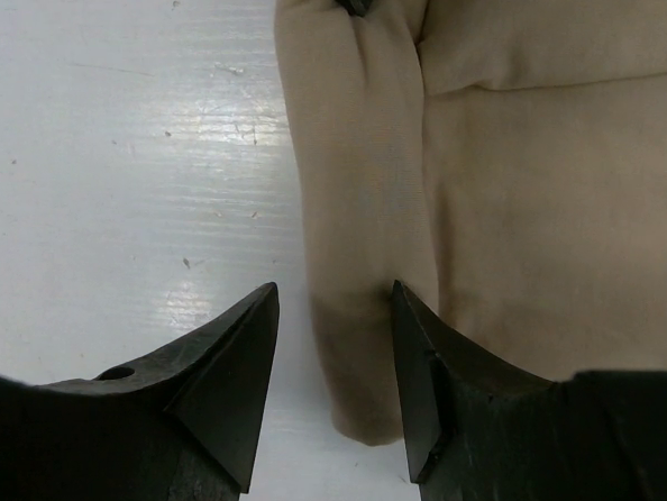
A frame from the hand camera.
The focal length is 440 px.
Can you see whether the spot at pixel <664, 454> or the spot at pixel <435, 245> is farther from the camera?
My answer is the spot at pixel <435, 245>.
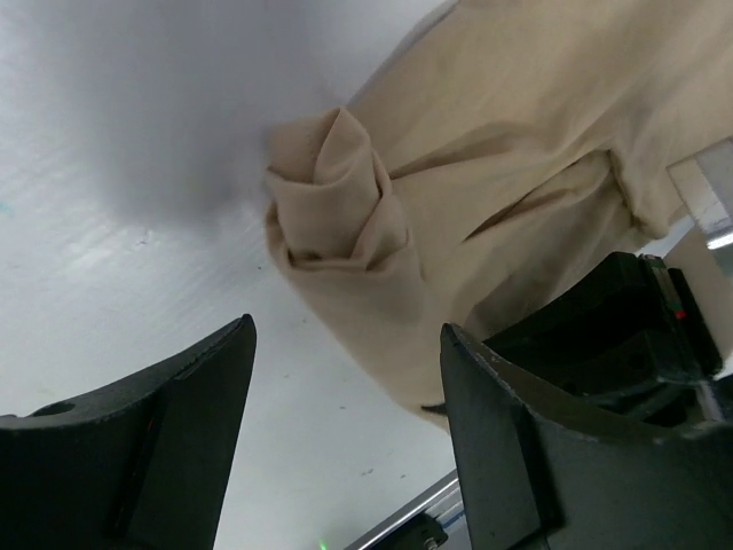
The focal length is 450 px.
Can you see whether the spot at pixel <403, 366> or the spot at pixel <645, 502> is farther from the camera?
My answer is the spot at pixel <403, 366>.
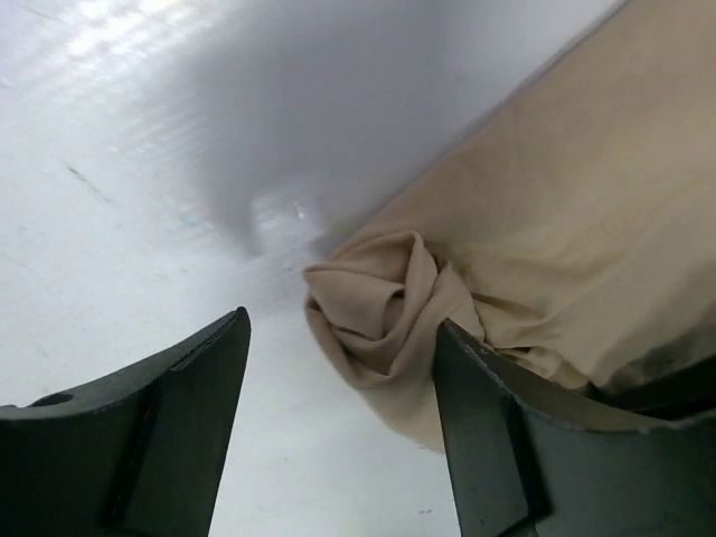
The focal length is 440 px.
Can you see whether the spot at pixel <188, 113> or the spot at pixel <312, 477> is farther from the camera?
My answer is the spot at pixel <312, 477>.
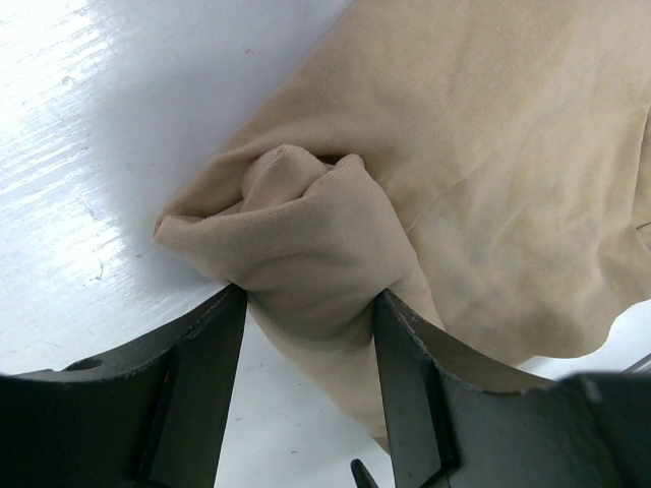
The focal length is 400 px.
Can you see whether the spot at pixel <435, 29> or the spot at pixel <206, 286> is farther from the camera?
My answer is the spot at pixel <206, 286>.
